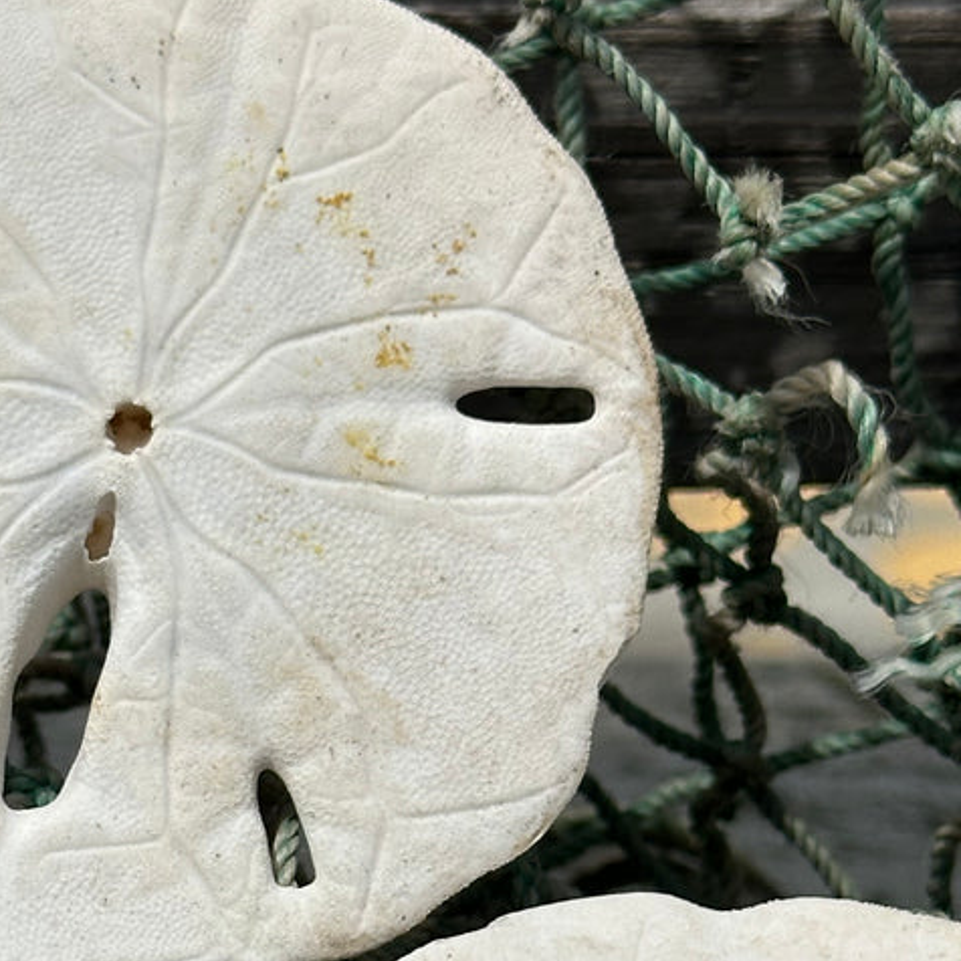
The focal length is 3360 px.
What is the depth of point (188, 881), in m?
0.367
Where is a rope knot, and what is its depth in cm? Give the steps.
Pixel: (756, 235)
Endpoints: (748, 166), (766, 311)
Size in the image = sqrt((766 - 748)^2 + (311 - 166)^2) = 146 px
Physical size ≈ 1.7 cm
Depth = focal length * physical size / size in the image = 3360 * 1.7 / 146 = 39.1 cm
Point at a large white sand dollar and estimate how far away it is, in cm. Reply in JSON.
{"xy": [144, 439], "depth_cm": 37.0}
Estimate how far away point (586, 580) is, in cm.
36.4
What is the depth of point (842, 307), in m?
0.438
